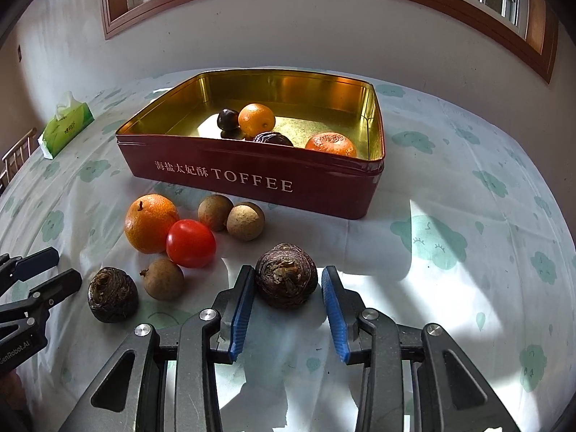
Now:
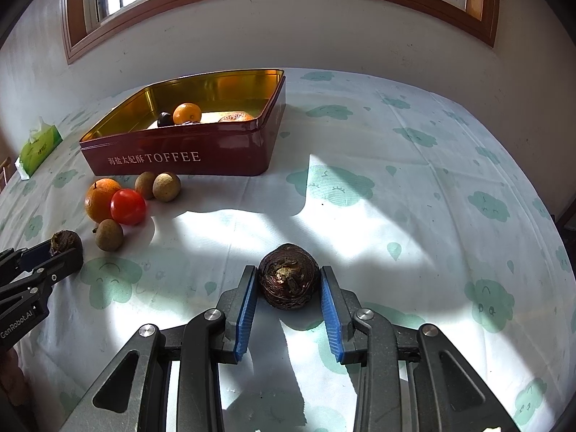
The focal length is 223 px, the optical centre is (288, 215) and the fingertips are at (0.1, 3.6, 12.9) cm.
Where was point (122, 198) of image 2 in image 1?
[185, 235]
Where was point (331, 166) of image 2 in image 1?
[431, 217]
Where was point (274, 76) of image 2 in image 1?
[348, 86]
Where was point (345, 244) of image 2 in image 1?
[446, 316]
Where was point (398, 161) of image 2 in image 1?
[482, 214]
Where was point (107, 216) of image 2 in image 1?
[159, 249]
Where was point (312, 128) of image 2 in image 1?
[402, 161]
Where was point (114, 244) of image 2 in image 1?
[172, 295]
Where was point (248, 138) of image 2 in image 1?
[364, 180]
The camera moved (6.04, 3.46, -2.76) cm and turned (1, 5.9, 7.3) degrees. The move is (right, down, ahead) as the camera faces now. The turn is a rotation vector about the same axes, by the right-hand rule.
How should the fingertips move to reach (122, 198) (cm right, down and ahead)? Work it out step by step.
Same point in image 1: (185, 235)
Lens distortion: too large to triangulate
Depth by eye ≈ 13.7 cm
Right of the camera ≈ -12.8 cm
Down from the camera ≈ -1.3 cm
From the fingertips = (right, down, depth) - fingertips = (-12.8, -1.3, 13.7) - (0.1, 3.6, 12.9) = (-12.9, -4.9, 0.8) cm
Between the fingers? no
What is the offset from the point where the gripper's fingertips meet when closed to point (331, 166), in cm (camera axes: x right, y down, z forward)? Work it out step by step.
Same point in image 1: (431, 217)
Lens distortion: too large to triangulate
Depth by eye ≈ 19.5 cm
Right of the camera ≈ 3.9 cm
Down from the camera ≈ -4.4 cm
From the fingertips = (right, down, depth) - fingertips = (3.9, -4.4, 19.5) - (0.1, 3.6, 12.9) = (3.8, -8.0, 6.6) cm
Between the fingers? no
